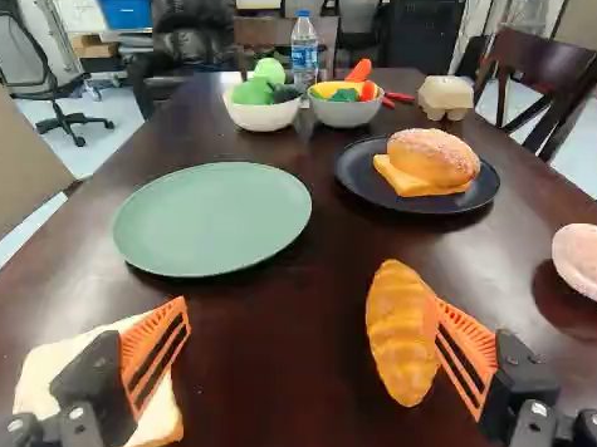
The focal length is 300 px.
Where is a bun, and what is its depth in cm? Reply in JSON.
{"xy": [429, 155], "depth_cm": 40.3}
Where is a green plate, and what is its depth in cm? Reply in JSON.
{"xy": [216, 217], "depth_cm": 39.2}
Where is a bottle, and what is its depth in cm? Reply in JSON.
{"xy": [303, 35], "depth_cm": 60.4}
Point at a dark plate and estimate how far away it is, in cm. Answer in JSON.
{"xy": [357, 173], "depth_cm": 48.0}
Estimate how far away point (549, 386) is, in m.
0.108
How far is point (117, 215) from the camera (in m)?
0.380
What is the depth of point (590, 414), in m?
0.103
